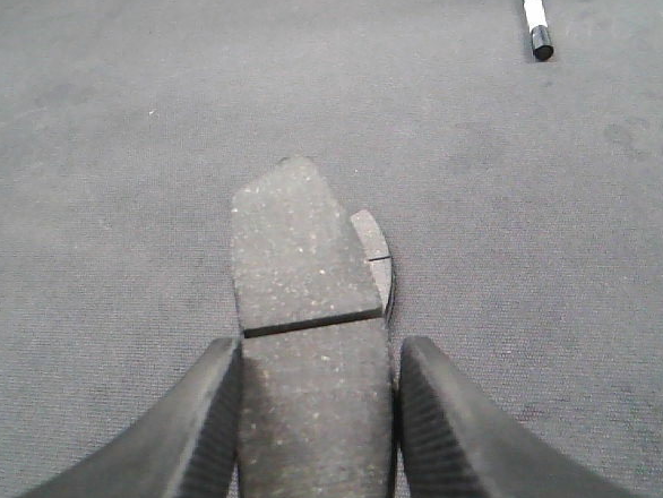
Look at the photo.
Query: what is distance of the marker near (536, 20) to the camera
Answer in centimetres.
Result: Roughly 54.2 cm from the viewpoint.
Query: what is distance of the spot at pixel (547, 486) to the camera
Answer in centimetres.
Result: Roughly 7.1 cm from the viewpoint.
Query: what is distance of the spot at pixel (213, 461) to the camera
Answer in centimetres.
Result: Roughly 8.9 cm from the viewpoint.
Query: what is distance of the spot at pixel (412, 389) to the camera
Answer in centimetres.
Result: Roughly 10.8 cm from the viewpoint.
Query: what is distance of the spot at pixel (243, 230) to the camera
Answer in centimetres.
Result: Roughly 14.0 cm from the viewpoint.
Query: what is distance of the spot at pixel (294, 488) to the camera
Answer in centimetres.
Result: Roughly 10.9 cm from the viewpoint.
